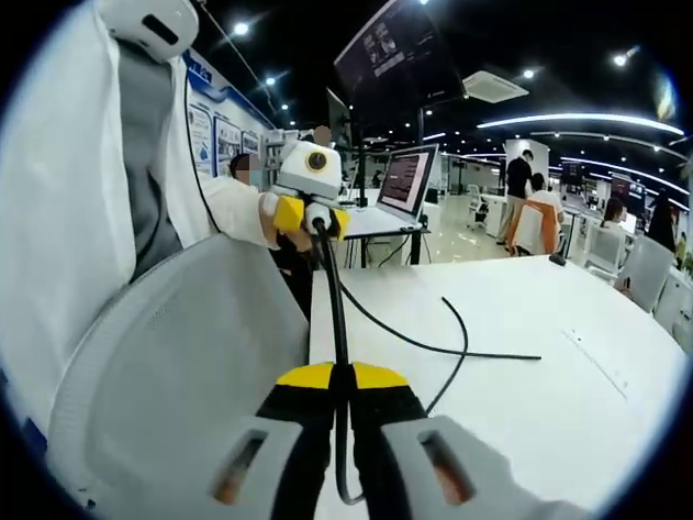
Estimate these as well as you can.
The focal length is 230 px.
Prompt: Guess how far the spot at pixel x=445, y=150 is from the lens. Report lengths in feet.
Response: It's 14.9ft away.

Prompt: Give me the direct distance from the spot at pixel x=358, y=65 to the spot at pixel x=445, y=150. Report lengths in feet.
Response: Roughly 15.9ft in a straight line.

Prompt: Which is nearer to the camera, would you say: the spot at pixel x=180, y=118 or the spot at pixel x=443, y=261?
Response: The spot at pixel x=180, y=118 is closest.

